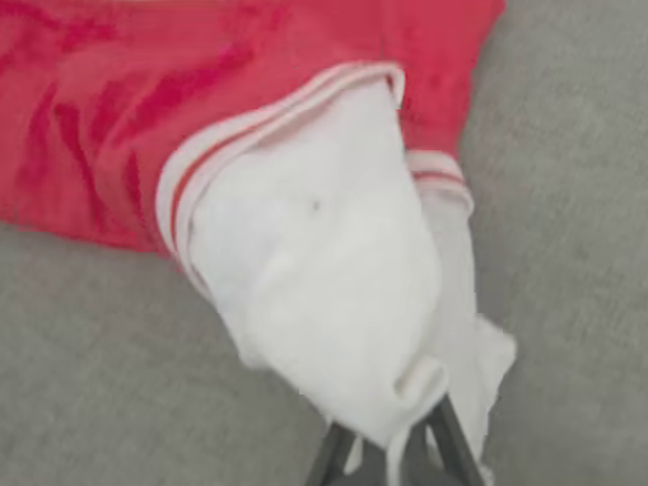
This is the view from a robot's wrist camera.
farther from viewpoint the spot at pixel 133,246 vs the spot at pixel 360,111	spot at pixel 133,246
the spot at pixel 548,98 z distance from camera (centimetres)	21.5
measured depth of the spot at pixel 461,79 (centimetres)	20.2
depth reading for the spot at pixel 611,186 (centimetres)	19.3
